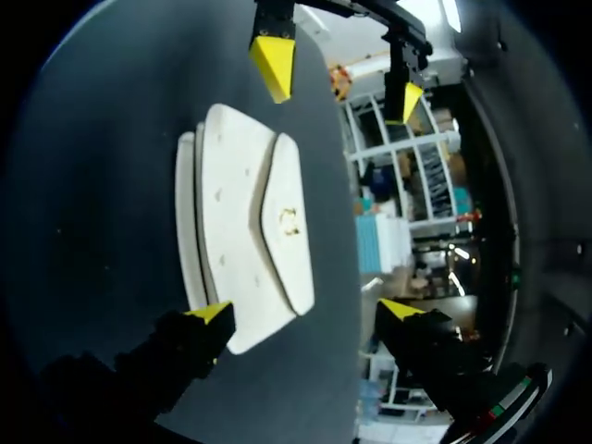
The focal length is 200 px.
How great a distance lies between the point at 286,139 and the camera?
197mm

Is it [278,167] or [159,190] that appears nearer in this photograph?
[159,190]

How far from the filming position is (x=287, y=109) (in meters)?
0.316

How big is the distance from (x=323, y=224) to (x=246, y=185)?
0.234 m

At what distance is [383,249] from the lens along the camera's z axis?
1.589m

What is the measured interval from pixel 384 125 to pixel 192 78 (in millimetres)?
3218

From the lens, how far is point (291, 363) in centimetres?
24.8

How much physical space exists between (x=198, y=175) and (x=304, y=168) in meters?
0.241

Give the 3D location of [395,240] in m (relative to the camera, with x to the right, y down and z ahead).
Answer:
(0.783, 0.094, 1.545)

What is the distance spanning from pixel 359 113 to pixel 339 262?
371.5 cm

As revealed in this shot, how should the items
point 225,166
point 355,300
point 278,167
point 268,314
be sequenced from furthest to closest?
point 355,300, point 278,167, point 268,314, point 225,166

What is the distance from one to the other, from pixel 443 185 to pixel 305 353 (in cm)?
266.6

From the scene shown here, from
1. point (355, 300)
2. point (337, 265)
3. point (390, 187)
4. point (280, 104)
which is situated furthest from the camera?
point (390, 187)

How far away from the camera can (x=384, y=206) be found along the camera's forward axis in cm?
252.3

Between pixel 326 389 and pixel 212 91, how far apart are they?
1.839 ft

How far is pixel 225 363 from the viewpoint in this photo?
164 mm

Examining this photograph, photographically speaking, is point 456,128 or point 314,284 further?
point 456,128

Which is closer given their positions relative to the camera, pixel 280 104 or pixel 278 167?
pixel 278 167

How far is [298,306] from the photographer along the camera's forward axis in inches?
7.39

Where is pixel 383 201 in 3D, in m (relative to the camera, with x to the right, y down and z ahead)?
(1.210, -0.434, 2.782)

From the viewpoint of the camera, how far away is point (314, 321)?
30.7 cm

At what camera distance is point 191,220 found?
0.151 meters

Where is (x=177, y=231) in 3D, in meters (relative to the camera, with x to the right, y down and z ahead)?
(-0.114, 0.002, 0.151)
